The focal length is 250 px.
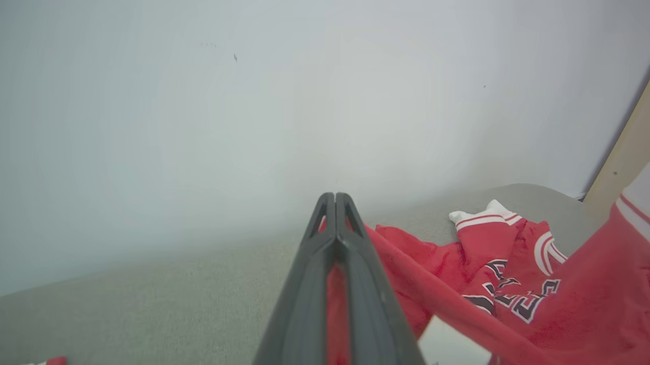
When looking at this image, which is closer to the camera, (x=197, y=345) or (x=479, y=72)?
(x=197, y=345)

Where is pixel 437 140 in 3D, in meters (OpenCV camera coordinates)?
(0.279, -0.133, 0.613)

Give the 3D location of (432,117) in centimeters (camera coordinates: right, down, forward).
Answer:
(25.2, -18.0, 57.9)

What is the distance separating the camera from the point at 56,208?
0.37m

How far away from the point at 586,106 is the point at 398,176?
30.07 inches

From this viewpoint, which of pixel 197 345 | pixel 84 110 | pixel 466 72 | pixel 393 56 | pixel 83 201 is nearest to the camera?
pixel 197 345

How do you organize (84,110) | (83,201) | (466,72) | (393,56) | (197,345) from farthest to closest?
(466,72)
(393,56)
(83,201)
(84,110)
(197,345)

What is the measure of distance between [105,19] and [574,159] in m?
1.36

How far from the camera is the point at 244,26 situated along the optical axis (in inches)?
14.65

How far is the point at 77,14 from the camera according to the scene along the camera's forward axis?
29.6cm

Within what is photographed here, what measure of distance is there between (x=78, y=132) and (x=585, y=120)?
1353 millimetres

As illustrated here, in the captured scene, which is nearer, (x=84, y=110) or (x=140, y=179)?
(x=84, y=110)

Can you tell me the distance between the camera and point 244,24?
0.37 meters

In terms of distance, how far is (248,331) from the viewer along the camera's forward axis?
9.71 inches

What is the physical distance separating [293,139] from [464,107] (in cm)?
44.2

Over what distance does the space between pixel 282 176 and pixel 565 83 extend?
88.2 cm

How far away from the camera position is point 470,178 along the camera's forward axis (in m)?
0.72

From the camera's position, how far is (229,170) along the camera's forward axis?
45.2cm

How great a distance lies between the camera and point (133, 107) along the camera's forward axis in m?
0.36

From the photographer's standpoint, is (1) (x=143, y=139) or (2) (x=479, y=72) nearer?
(1) (x=143, y=139)

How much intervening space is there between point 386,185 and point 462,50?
0.34 meters

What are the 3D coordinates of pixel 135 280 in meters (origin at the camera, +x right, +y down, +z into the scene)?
(-0.250, 0.115, 0.311)

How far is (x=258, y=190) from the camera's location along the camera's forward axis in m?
0.49
